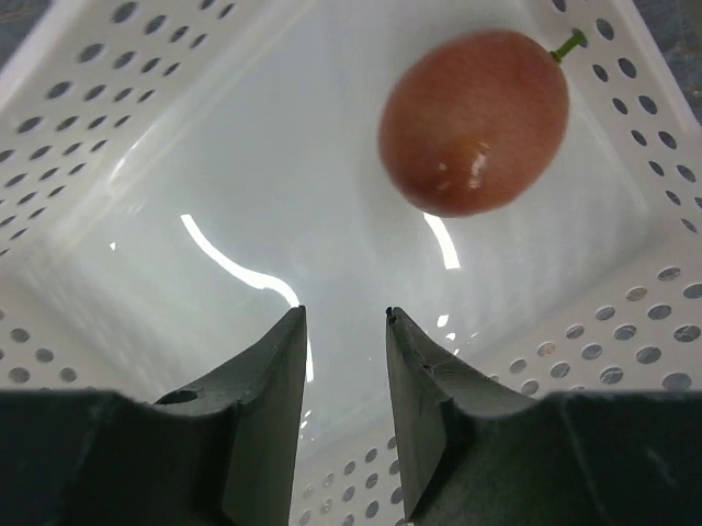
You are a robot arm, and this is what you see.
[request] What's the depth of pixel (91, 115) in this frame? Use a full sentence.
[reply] Pixel (91, 115) lies at roughly 149 mm from the camera.
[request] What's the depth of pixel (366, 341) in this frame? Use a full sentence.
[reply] Pixel (366, 341) lies at roughly 222 mm from the camera.
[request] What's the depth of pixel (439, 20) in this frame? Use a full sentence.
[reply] Pixel (439, 20) lies at roughly 165 mm from the camera.
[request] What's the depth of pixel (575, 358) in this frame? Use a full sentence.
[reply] Pixel (575, 358) lies at roughly 178 mm from the camera.
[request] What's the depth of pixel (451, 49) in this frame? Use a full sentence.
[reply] Pixel (451, 49) lies at roughly 153 mm from the camera.
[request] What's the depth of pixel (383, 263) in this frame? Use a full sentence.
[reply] Pixel (383, 263) lies at roughly 206 mm from the camera.
